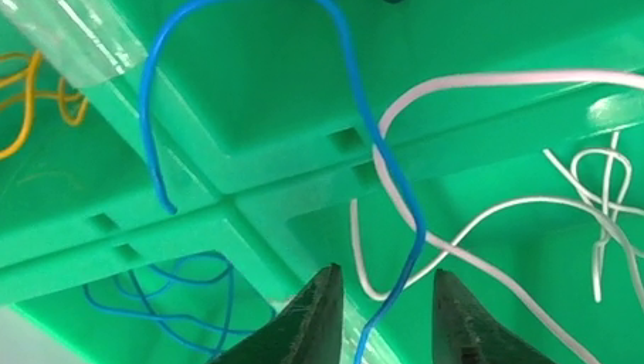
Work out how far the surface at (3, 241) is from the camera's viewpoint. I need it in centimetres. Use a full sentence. Along the camera's viewing axis, the surface at (3, 241) is 17.2 centimetres out.
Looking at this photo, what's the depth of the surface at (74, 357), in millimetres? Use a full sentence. The distance from the camera to the surface at (74, 357) is 305 millimetres.
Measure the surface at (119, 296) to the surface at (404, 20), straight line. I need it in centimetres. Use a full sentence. The Euclidean distance from the surface at (119, 296) to the surface at (404, 20) measures 22.2 centimetres.
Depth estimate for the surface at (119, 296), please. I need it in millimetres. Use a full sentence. The camera sees the surface at (119, 296) at a depth of 302 millimetres.
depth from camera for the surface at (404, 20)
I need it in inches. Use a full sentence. The distance from the camera to the surface at (404, 20) is 5.3 inches.
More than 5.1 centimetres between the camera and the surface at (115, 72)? yes
